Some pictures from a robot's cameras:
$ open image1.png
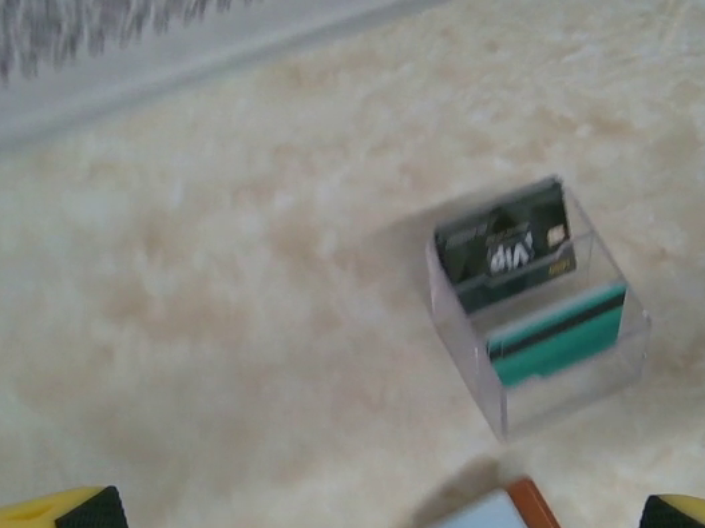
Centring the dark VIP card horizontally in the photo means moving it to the left.
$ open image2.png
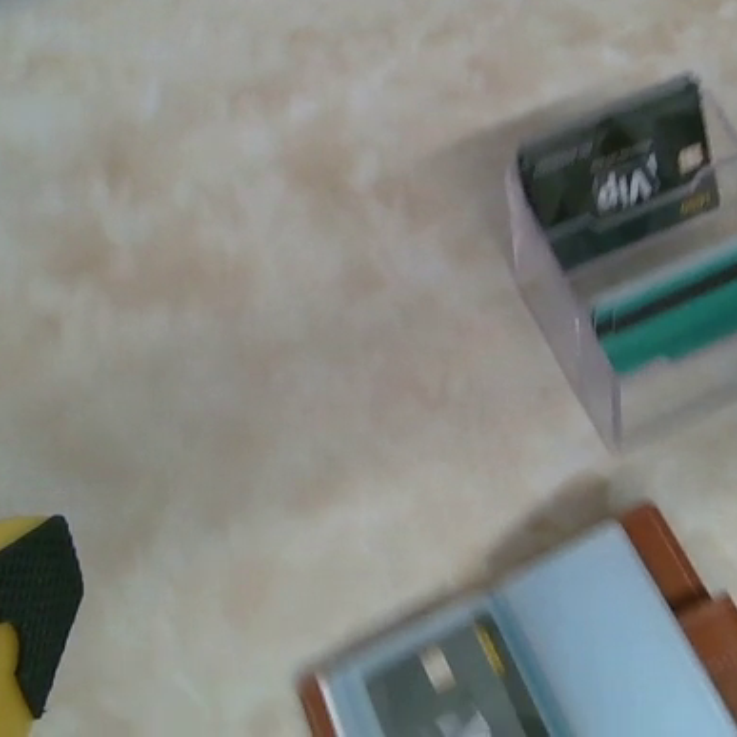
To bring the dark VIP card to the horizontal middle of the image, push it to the left.
